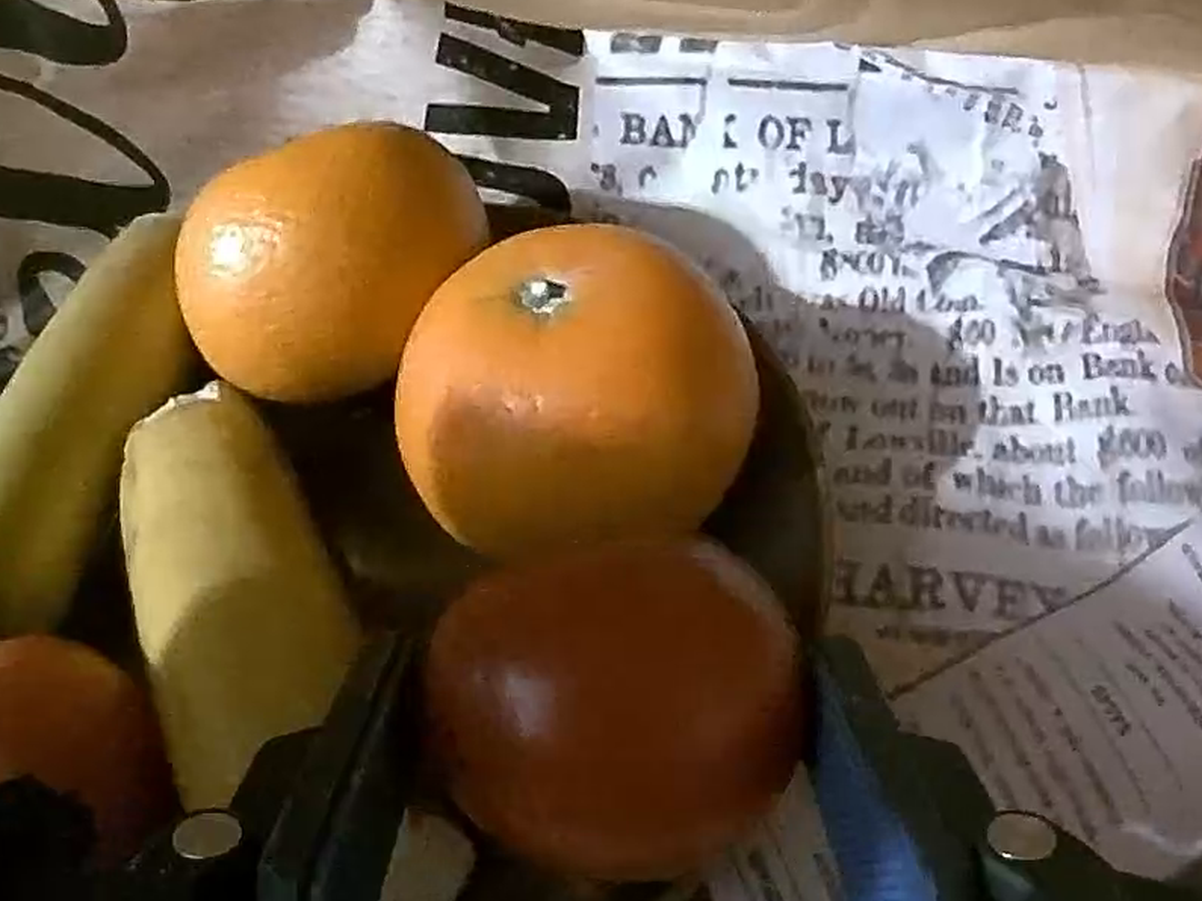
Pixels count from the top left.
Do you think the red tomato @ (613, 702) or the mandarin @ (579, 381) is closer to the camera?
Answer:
The red tomato.
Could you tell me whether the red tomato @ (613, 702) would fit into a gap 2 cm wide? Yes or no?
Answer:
No.
